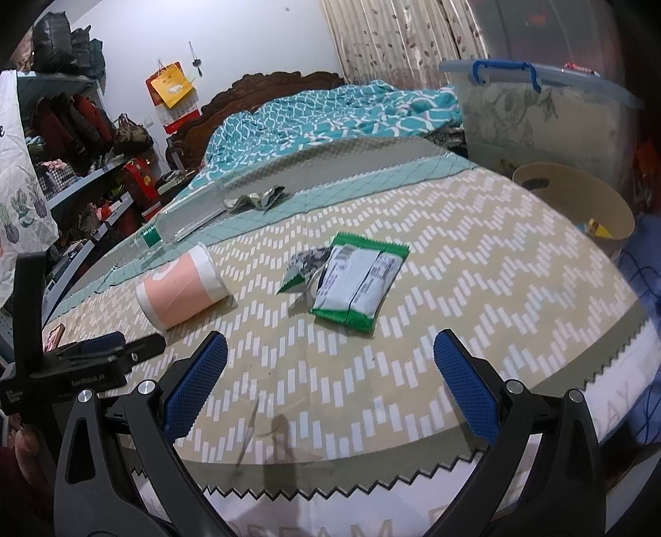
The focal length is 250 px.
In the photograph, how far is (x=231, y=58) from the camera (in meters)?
1.647

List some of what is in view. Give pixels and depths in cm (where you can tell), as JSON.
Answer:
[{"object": "round tan bin", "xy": [578, 198]}, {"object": "green-and-white wrapper", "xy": [355, 283], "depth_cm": 17.8}]

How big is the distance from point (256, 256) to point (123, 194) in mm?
2194

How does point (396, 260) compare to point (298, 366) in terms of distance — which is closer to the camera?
point (298, 366)

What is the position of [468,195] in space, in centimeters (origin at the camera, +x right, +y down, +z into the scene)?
(15.8, -8.1, 25.3)

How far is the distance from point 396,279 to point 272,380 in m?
0.114

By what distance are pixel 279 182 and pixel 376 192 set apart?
0.772 feet

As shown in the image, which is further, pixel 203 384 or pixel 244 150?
pixel 244 150

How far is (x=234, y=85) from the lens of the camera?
70.27 inches

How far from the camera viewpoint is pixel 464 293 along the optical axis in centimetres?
15.8

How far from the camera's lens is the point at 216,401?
0.466 feet

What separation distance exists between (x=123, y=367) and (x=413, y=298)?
0.212 m

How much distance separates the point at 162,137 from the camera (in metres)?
1.804

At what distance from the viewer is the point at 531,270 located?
0.490 feet

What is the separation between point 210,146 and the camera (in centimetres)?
173.4

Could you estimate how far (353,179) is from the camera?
37.9cm

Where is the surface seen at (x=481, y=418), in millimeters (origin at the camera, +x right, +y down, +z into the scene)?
(49, 49, 60)

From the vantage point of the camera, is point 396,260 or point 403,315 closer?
point 403,315
